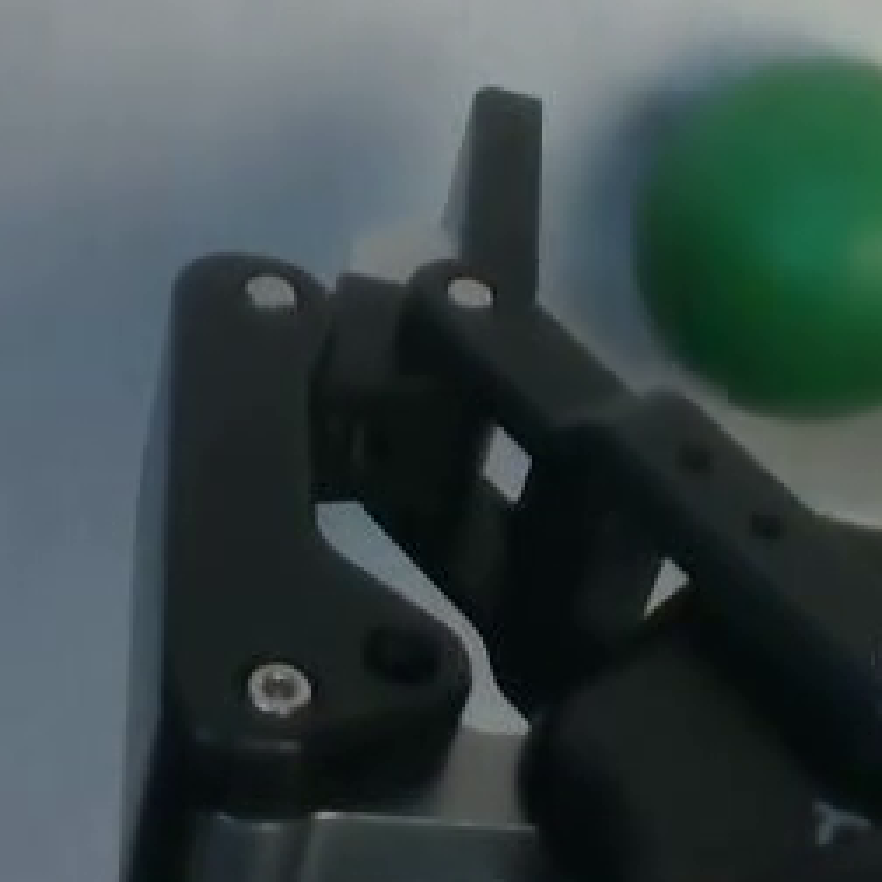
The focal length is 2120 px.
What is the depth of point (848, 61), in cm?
25.4
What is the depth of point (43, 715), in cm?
32.3
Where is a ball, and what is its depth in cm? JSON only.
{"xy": [817, 232], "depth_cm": 23.8}
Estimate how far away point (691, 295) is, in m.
0.248
